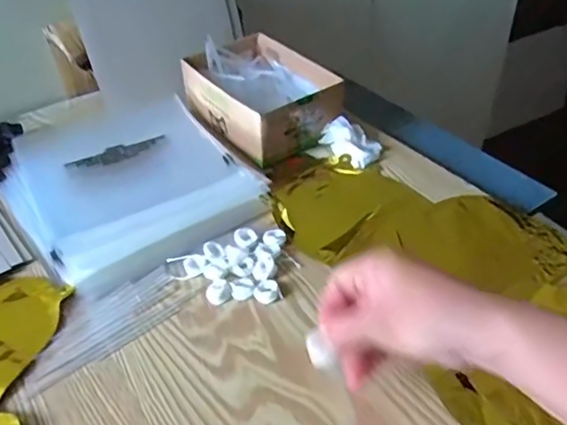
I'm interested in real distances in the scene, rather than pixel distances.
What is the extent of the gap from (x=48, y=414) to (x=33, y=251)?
0.612ft

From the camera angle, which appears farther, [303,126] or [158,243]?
[303,126]

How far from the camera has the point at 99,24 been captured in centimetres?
70.8

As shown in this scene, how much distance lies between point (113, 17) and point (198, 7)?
113mm

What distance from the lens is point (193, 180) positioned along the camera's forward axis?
0.584m

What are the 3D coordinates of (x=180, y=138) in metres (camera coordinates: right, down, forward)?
(-0.122, -0.088, 0.645)

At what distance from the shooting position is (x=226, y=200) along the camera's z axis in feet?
1.807

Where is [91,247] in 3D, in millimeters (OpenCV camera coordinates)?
(-181, 32, 512)

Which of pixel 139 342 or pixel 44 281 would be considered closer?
pixel 139 342

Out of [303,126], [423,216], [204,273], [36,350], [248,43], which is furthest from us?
[248,43]

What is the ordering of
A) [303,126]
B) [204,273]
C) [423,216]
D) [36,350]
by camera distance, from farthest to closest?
1. [303,126]
2. [423,216]
3. [204,273]
4. [36,350]

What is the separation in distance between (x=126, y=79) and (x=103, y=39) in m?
0.057

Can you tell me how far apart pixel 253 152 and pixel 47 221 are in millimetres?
229

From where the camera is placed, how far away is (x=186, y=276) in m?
0.503

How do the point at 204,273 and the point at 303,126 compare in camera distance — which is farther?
the point at 303,126

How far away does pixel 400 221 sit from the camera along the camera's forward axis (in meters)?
0.543

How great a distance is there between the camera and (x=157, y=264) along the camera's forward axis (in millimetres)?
509

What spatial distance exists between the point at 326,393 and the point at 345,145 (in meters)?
0.313

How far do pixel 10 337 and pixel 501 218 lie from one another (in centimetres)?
46.9

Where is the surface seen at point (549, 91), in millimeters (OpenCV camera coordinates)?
(719, -329, 1472)

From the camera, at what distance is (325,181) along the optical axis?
60.4 centimetres

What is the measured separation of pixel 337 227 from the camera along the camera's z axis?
55.1 cm

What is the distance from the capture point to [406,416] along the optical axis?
388 mm
